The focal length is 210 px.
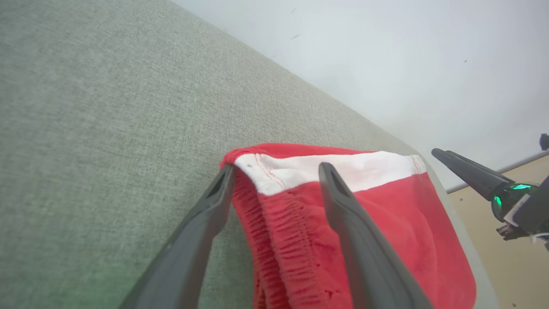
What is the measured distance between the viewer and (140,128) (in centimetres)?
11.6

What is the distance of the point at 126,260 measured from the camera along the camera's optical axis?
8.7 centimetres

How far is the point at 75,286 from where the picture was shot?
0.244 feet

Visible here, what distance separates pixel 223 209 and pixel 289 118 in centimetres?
15.2

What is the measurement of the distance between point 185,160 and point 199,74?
3.32 inches

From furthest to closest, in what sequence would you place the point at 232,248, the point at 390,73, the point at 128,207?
the point at 390,73 > the point at 232,248 > the point at 128,207

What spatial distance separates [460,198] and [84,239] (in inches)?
54.90

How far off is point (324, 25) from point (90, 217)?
0.46 metres

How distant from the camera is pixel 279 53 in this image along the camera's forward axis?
17.22 inches

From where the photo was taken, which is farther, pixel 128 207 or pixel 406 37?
pixel 406 37

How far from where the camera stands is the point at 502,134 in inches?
27.77

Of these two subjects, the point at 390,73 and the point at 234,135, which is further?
the point at 390,73

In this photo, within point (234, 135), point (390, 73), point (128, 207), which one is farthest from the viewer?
point (390, 73)

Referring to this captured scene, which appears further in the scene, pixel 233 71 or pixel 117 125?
pixel 233 71

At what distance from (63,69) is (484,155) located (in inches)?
47.72

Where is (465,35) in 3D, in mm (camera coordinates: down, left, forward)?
(-280, -415, 424)

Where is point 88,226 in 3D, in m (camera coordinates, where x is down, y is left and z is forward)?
(0.026, 0.078, 0.084)

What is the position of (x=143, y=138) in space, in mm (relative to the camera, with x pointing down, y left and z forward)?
(-15, 73, 115)

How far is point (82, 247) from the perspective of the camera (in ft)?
0.26

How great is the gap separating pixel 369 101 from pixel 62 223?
0.62 m

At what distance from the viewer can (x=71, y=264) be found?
7.6cm

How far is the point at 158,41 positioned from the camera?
0.520 feet

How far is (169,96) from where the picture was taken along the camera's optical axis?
13.9 centimetres
